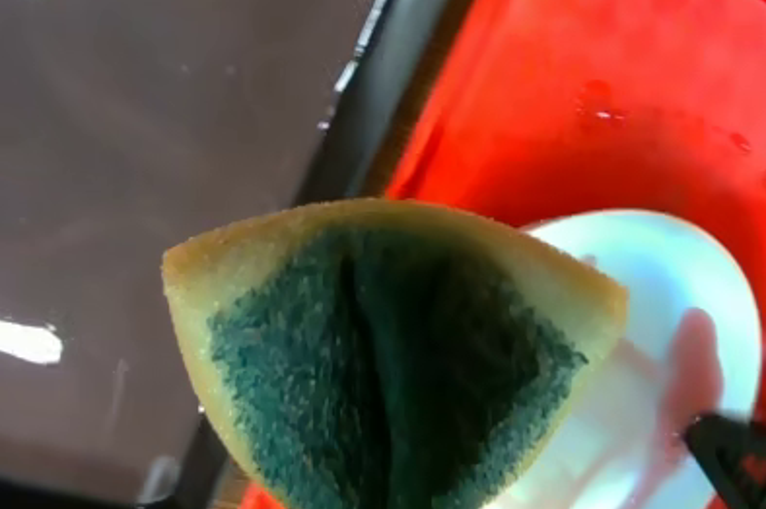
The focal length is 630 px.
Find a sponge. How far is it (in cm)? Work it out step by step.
Location: (399, 333)
Edges: (263, 218), (525, 467)
Size in the image = √((525 − 263)² + (467 − 218)²) = 361 px
Physical size ≈ 4.6 cm
Distance = focal length × physical size ÷ size in the image = 630 × 4.6 ÷ 361 = 8.0 cm
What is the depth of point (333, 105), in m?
0.197
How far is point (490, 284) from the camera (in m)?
0.078
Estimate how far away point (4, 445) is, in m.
0.224
